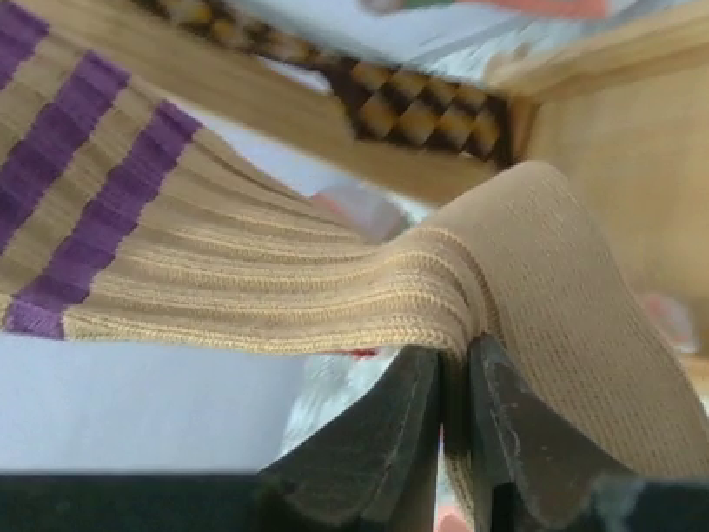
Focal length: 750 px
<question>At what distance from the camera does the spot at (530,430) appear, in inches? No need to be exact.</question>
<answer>3 inches from the camera.</answer>
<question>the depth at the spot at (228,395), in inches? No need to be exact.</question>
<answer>That's 37 inches.</answer>
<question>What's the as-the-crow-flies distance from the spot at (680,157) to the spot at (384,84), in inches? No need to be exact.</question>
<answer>8 inches</answer>
